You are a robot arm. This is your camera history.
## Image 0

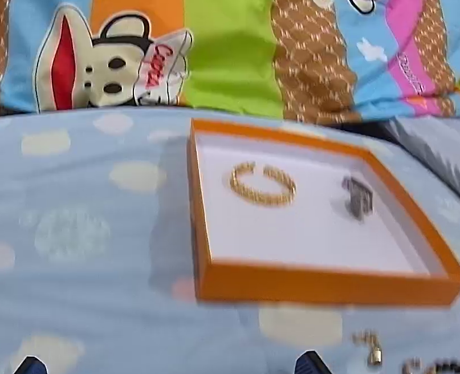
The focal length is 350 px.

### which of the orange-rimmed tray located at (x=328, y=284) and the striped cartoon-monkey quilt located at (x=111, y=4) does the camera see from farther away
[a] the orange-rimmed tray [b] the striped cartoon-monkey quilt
[b]

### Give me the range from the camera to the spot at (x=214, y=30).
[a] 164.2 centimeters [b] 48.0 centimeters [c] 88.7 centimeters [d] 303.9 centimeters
[b]

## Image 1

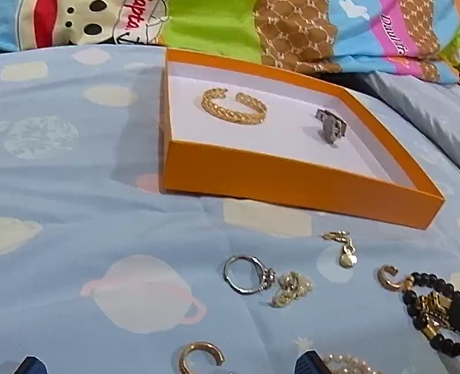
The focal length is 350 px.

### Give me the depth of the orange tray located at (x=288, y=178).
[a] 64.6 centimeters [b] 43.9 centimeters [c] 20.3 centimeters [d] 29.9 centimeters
[c]

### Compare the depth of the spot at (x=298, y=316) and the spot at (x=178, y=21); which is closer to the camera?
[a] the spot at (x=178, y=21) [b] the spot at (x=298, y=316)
[b]

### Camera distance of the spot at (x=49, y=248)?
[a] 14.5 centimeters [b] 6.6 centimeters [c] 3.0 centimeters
[a]

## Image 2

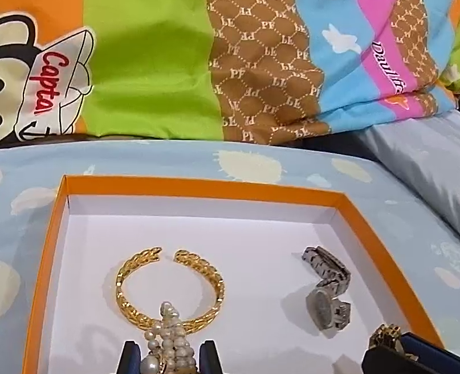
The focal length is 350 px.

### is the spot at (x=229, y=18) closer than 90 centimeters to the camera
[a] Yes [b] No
[a]

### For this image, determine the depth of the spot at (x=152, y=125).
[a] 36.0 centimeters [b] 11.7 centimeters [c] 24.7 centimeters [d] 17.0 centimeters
[a]

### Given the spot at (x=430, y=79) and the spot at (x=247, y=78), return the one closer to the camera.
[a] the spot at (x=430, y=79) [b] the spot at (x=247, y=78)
[b]

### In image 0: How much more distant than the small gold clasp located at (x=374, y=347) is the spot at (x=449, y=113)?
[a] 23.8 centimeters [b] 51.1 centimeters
[b]

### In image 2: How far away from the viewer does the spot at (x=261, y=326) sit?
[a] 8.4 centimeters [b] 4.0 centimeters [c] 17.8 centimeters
[c]

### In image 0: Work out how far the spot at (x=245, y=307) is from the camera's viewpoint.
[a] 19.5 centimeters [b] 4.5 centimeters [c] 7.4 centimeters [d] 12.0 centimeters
[a]

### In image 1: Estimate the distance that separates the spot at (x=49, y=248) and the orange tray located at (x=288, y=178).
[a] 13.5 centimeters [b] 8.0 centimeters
[a]

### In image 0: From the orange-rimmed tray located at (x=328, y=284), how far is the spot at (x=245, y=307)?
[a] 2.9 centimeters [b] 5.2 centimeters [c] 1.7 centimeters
[b]

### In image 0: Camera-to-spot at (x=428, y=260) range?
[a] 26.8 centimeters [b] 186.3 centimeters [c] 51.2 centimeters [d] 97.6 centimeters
[a]

